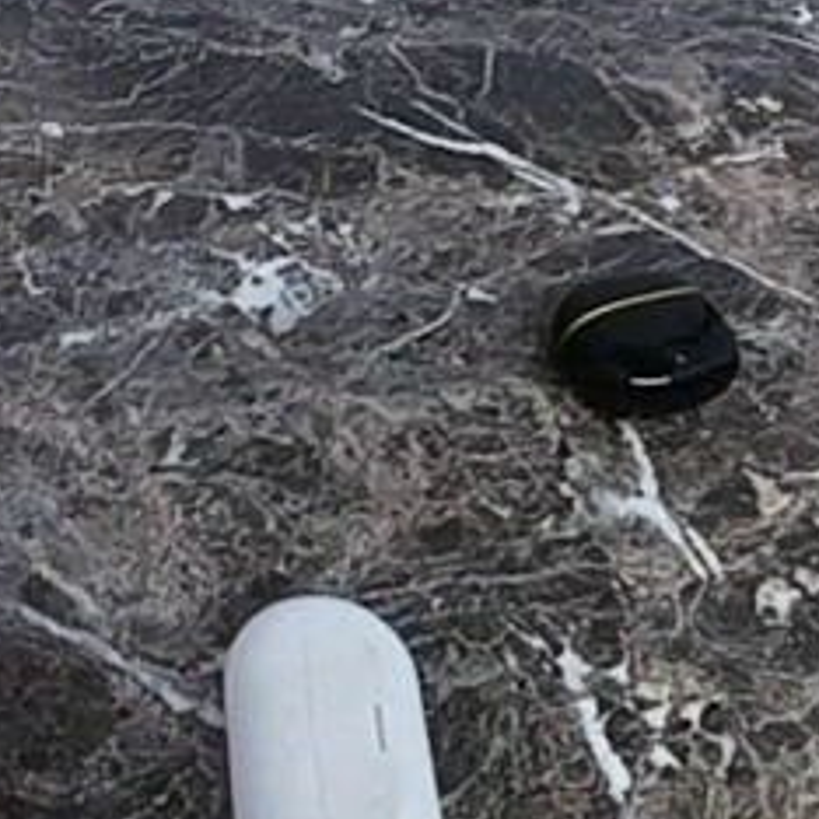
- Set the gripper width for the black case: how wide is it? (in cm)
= 5.4
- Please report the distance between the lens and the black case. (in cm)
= 33.0
